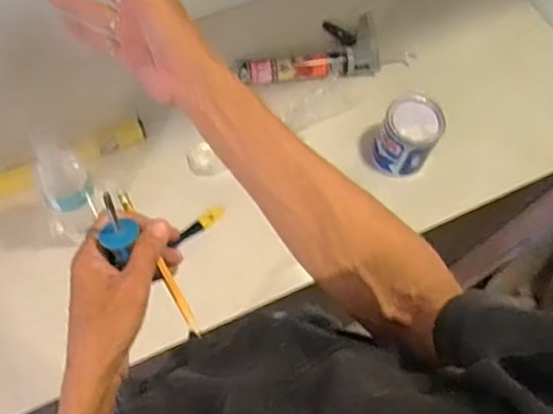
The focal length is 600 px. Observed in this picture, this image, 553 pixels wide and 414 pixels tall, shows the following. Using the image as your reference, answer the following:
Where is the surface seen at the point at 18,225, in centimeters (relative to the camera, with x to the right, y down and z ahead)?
(-42.6, 3.1, 97.9)

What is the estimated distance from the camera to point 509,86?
1.35 m

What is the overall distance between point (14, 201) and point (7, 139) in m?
0.22

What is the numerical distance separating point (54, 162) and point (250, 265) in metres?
0.35

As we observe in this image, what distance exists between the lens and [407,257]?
17.06 inches

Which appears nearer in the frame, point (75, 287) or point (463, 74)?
point (75, 287)

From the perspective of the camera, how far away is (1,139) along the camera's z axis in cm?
115.3

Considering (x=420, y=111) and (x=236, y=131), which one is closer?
(x=236, y=131)

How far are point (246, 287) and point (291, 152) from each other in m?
0.56

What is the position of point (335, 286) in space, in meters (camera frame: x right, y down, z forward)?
(0.044, 0.060, 0.456)

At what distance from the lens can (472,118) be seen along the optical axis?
56.01 inches

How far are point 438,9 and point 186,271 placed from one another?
2.661 feet

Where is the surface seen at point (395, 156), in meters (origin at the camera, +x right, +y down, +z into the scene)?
(0.206, -0.087, 1.051)

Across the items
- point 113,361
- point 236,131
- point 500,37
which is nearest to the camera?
point 113,361

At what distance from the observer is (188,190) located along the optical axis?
3.478ft

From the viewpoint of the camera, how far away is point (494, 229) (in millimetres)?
1553

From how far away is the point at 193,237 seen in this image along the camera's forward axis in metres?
1.04

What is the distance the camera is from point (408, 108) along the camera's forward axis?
103.7 centimetres

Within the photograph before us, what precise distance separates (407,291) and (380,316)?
0.03m

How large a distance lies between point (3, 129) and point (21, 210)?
253 mm

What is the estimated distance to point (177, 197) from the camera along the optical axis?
105.6 centimetres

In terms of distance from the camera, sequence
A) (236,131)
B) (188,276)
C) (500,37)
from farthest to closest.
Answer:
(500,37) → (188,276) → (236,131)
